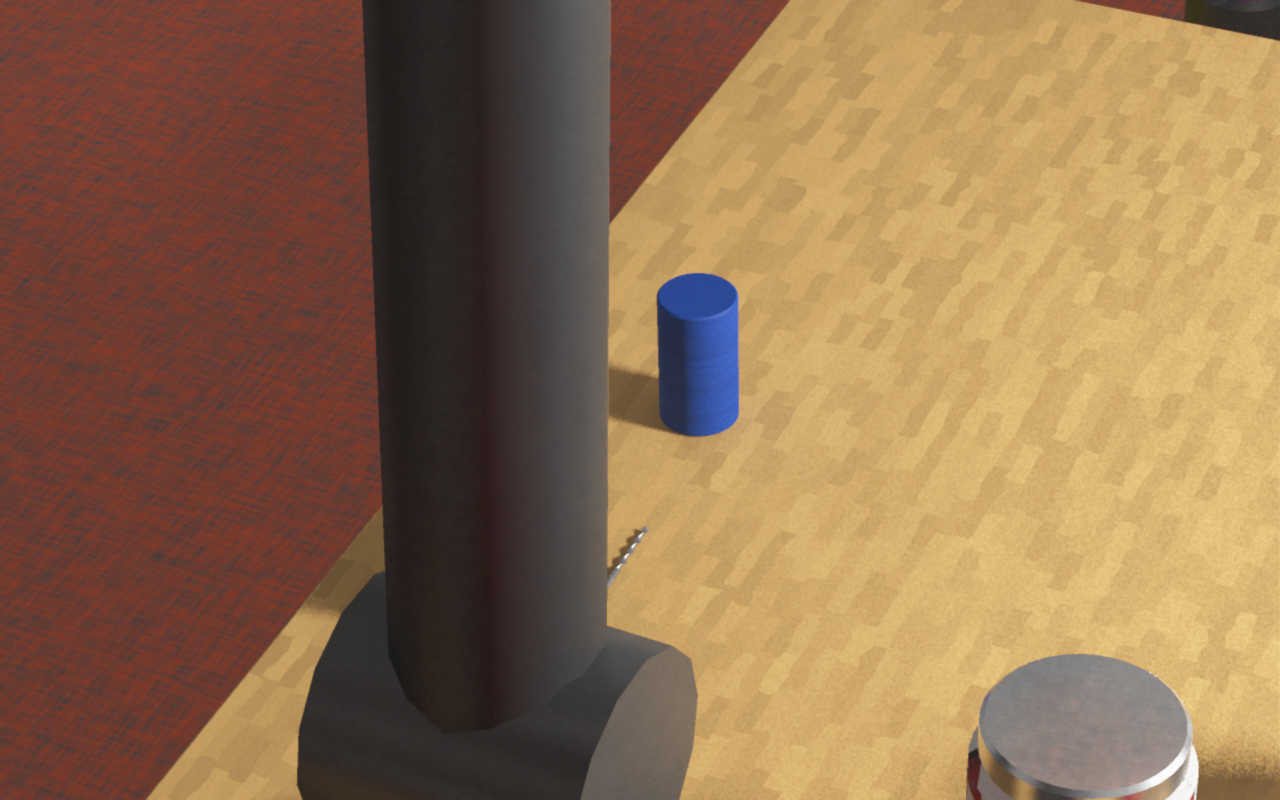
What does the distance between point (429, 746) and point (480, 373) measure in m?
0.159

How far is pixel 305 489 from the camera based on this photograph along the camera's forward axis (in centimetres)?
296.6

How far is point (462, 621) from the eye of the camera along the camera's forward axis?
3.691 ft

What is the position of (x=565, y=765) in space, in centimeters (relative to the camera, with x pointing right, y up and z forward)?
(-2.6, -12.6, 113.7)

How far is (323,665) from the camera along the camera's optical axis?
117.4cm

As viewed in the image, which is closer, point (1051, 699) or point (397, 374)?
point (397, 374)

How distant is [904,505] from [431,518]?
0.398m

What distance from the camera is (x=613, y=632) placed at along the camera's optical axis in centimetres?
118.2

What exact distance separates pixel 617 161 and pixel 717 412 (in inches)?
75.28

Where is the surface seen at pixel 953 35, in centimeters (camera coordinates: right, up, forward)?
(16.9, 19.7, 177.8)

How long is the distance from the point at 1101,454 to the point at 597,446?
1.421ft

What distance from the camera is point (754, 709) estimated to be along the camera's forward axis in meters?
1.353

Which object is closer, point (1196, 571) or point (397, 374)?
point (397, 374)

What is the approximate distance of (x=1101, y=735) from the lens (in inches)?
46.82

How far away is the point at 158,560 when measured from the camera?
2891 millimetres

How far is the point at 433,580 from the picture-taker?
3.675ft

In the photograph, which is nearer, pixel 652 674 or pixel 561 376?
pixel 561 376
